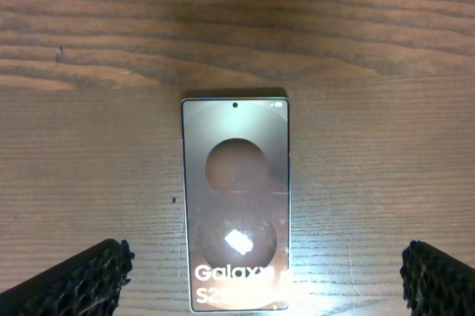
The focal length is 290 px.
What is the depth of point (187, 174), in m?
0.210
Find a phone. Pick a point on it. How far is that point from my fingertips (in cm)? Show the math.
Where the fingertips would meet: at (263, 257), depth ≈ 9.5 cm
Phone: at (235, 127), depth ≈ 20.7 cm
Ahead = object depth - fingertip depth = 20.7 - 9.5 = 11.2 cm
Right of the fingertips ≈ -2.1 cm
Down from the fingertips ≈ -5.2 cm
Distance = sqrt(ahead^2 + right^2 + down^2) = sqrt(11.2^2 + (-2.1)^2 + (-5.2)^2) = 12.5 cm
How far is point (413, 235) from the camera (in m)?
0.235
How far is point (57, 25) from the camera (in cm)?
20.2
